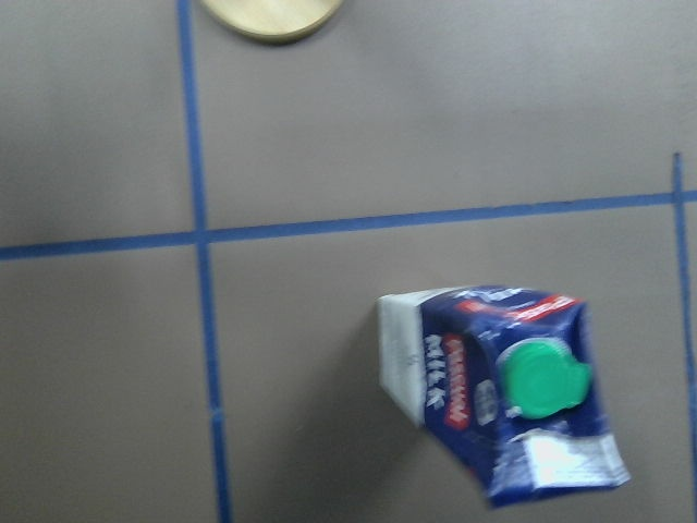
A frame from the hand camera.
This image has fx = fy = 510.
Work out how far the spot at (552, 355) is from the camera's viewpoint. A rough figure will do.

~8 in

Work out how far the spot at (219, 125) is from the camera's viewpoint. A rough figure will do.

~15 in

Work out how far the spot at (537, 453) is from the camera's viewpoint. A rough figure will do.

~8 in

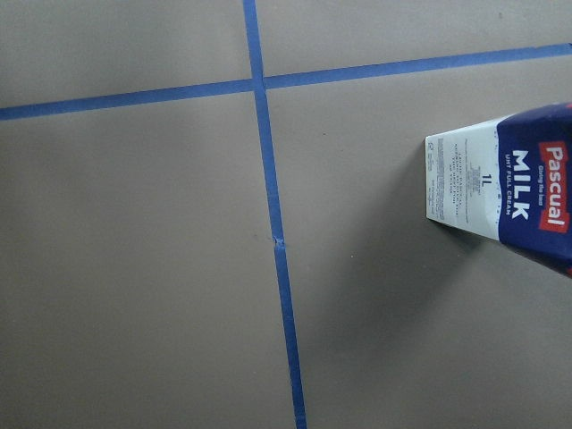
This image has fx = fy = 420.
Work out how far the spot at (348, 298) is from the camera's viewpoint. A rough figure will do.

~14 in

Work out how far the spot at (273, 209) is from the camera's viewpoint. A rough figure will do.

~14 in

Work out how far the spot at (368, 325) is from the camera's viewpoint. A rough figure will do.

~15 in

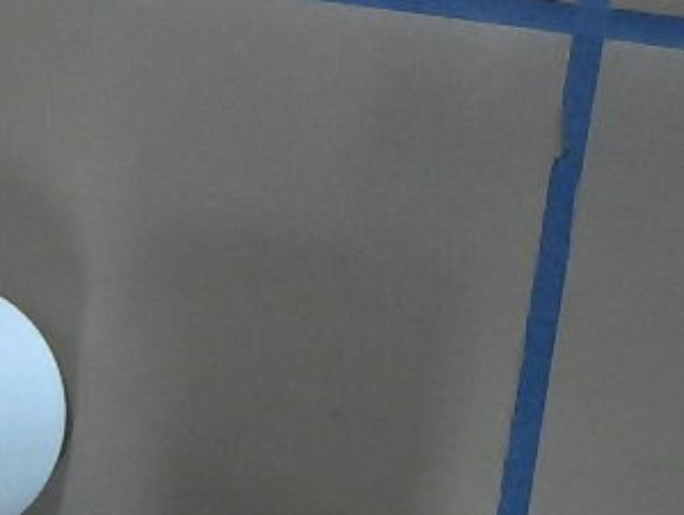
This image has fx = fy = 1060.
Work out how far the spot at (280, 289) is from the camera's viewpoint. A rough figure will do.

~14 in

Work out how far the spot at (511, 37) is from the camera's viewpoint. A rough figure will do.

~13 in

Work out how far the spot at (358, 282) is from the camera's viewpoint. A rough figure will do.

~14 in

